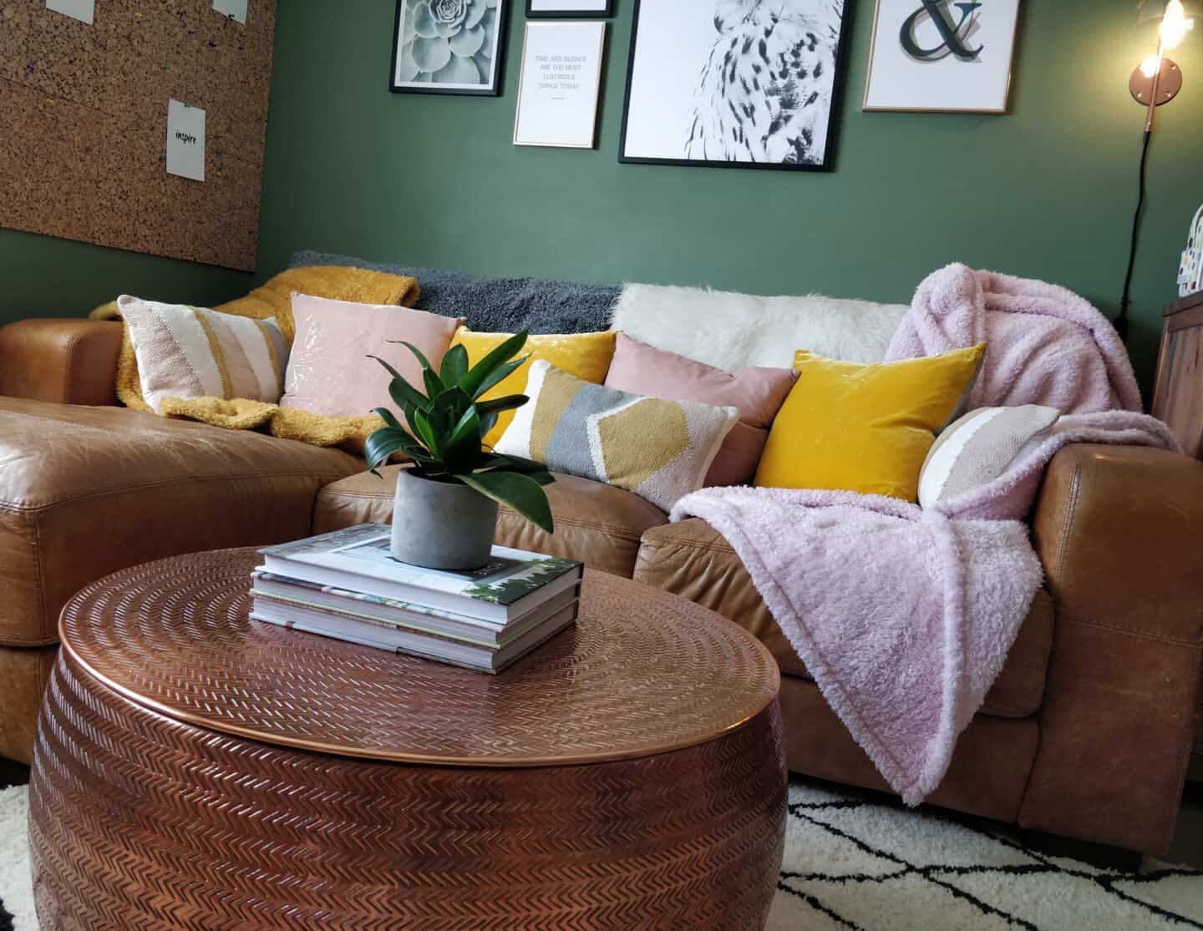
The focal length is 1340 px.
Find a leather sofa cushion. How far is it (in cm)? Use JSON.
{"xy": [738, 602], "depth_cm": 221.3}
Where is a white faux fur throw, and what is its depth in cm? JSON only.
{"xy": [753, 325], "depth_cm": 297.4}
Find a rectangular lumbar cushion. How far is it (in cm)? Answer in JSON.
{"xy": [616, 434], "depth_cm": 259.0}
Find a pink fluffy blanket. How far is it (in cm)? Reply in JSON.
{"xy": [902, 592], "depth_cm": 213.1}
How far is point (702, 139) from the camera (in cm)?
328.1
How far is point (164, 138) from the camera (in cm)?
335.1
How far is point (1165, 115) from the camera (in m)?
2.976
